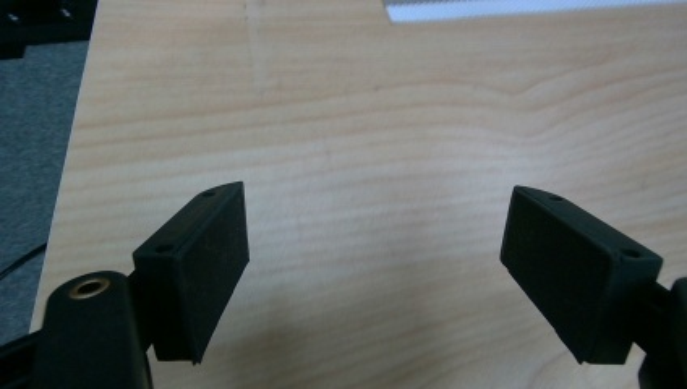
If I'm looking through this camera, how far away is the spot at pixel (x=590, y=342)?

0.070 metres.

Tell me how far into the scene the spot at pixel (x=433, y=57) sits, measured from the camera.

0.178 metres.

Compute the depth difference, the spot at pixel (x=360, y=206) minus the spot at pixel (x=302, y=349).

0.024 metres.

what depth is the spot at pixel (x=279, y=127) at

0.154 metres.

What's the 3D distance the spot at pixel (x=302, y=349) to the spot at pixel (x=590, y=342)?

0.079 metres.

